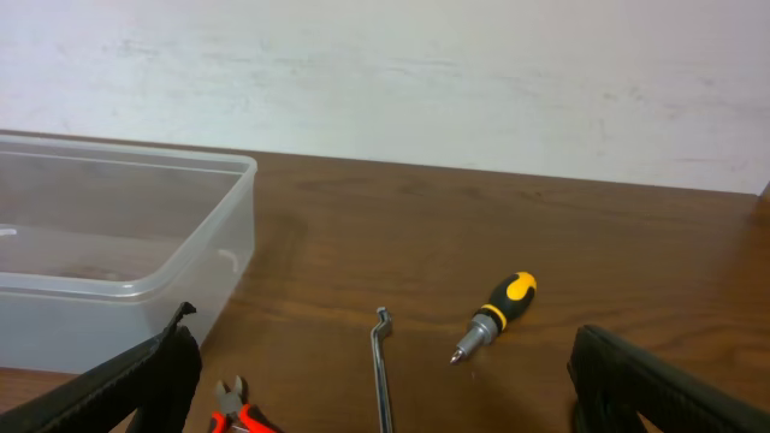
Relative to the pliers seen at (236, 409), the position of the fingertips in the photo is higher.
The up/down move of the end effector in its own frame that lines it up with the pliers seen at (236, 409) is 14.6 centimeters down.
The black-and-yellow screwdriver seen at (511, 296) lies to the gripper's right.
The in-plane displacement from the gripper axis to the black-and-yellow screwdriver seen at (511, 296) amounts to 10.9 centimeters right and 12.9 centimeters down.
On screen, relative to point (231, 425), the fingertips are higher.
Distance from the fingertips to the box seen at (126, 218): 36.1 centimeters.
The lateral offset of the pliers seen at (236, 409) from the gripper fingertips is 9.4 centimeters left.
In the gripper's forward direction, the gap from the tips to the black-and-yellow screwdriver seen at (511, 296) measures 20.1 centimeters.
